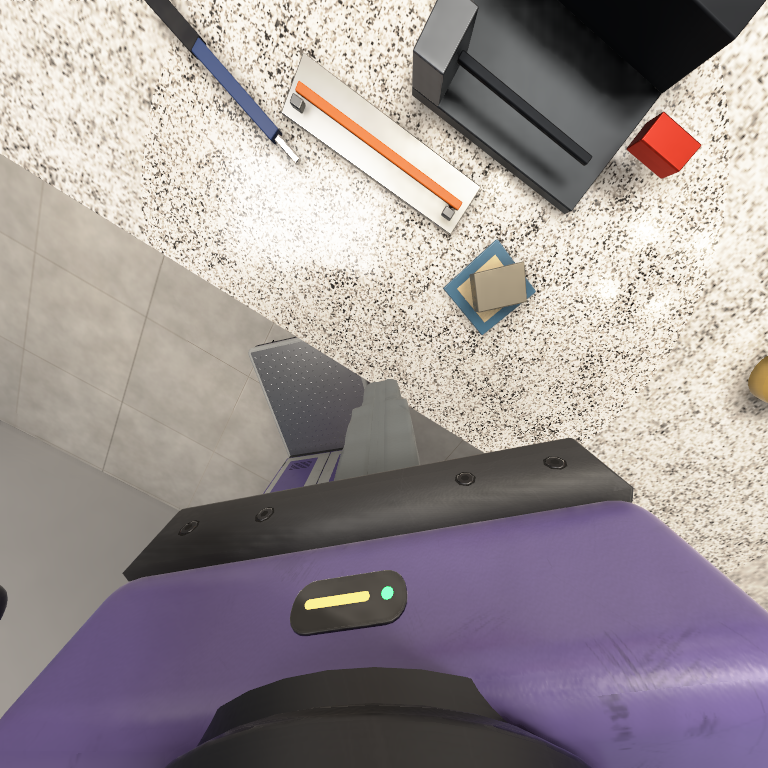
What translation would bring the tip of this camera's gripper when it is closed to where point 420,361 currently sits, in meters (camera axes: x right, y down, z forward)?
(0.063, -0.048, 0.294)

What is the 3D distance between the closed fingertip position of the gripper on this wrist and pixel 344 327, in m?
0.311

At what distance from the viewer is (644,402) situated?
472 millimetres

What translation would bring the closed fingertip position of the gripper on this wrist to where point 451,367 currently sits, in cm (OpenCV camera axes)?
(11.7, -3.7, 29.3)

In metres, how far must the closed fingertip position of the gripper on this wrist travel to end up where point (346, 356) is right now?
0.315

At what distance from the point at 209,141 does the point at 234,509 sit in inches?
21.23

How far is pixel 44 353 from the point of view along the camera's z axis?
5.222ft

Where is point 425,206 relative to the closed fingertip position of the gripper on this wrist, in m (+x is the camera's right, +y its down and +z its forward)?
(0.059, -0.262, 0.207)

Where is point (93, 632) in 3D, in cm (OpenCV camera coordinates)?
(-5.2, 4.4, 4.9)

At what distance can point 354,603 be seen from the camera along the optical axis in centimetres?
4.3

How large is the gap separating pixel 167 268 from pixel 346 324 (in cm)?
143.2

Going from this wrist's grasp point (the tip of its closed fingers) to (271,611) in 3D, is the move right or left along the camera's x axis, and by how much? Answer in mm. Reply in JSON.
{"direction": "left", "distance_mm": 19}

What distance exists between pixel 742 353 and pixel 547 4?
0.548 meters

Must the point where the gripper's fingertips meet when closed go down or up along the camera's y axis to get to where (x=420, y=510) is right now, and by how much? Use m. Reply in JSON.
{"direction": "down", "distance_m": 0.018}

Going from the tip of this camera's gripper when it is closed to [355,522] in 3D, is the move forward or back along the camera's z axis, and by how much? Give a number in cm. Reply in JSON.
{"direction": "back", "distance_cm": 12.5}

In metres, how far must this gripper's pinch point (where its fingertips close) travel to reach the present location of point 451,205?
0.340

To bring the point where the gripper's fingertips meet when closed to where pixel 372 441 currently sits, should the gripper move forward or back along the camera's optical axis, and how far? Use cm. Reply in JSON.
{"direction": "back", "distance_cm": 7.3}

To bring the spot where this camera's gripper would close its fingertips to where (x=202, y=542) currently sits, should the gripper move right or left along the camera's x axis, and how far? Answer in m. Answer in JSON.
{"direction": "left", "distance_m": 0.043}

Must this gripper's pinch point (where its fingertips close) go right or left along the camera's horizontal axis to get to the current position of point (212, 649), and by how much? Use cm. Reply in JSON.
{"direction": "left", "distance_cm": 2.7}

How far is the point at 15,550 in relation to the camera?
1.388 m
